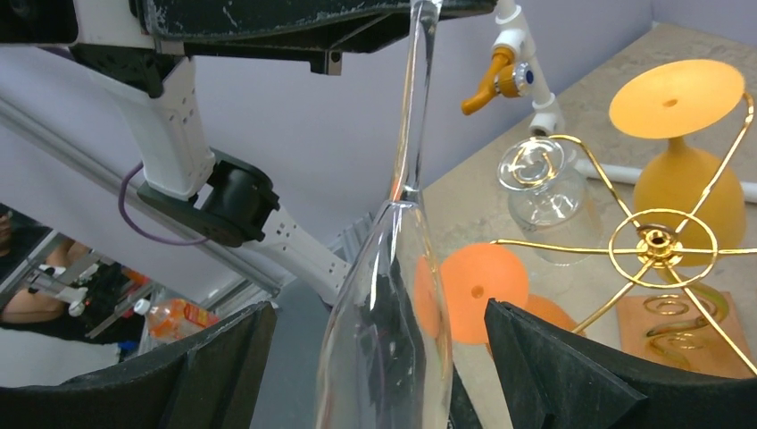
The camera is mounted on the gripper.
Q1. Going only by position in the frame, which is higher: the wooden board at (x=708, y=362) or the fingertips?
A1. the fingertips

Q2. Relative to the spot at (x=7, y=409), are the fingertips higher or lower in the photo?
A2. higher

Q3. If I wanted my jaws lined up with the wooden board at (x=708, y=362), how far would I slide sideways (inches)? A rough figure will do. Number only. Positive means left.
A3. -12

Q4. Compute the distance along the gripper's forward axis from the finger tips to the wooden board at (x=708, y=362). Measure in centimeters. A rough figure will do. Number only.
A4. 7

